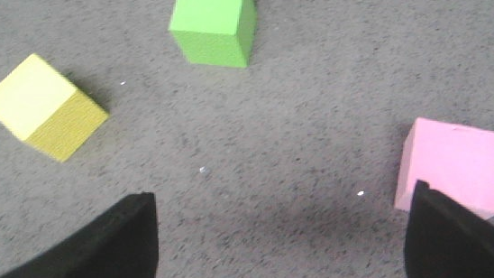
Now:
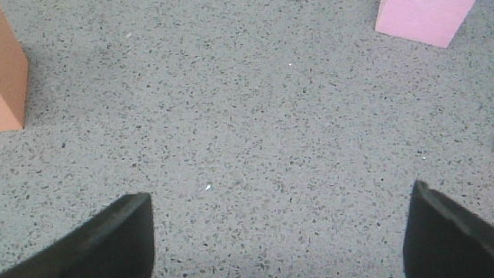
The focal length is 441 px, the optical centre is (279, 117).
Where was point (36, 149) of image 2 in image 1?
out of view
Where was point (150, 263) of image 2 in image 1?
on the gripper
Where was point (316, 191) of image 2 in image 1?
out of view
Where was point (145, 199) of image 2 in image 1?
on the gripper
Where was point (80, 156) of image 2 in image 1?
out of view
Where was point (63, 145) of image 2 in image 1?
out of view
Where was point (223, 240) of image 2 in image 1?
out of view
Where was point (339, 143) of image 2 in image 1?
out of view
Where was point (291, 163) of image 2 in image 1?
out of view
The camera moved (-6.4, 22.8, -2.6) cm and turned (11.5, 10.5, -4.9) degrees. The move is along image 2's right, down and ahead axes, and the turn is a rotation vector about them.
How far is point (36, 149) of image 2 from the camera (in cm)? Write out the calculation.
Match in image 1: out of view, so can't triangulate
Estimated depth ≈ 28.7 cm
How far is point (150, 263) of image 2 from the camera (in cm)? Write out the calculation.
Match in image 1: it moves with the camera, so can't triangulate
Estimated depth ≈ 10.6 cm
